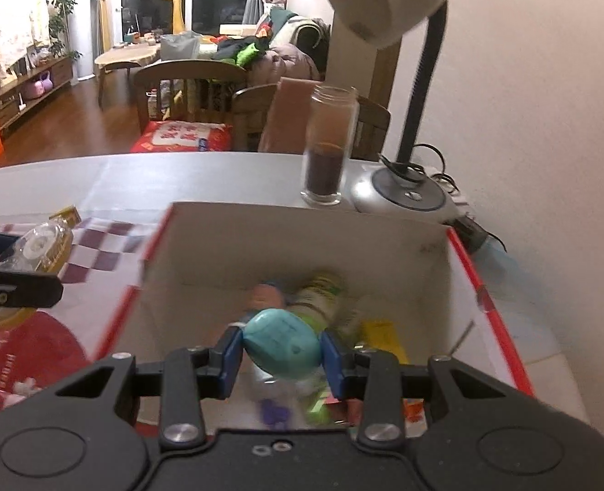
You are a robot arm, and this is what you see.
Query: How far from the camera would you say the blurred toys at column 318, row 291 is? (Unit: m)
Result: 0.322 m
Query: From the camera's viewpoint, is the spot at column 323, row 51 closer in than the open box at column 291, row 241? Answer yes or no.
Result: No
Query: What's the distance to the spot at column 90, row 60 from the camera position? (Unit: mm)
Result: 3375 mm
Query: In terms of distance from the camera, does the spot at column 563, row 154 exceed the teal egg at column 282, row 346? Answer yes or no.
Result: Yes
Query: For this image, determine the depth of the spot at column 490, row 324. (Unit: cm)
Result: 23.3 cm
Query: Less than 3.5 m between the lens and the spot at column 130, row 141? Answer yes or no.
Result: Yes
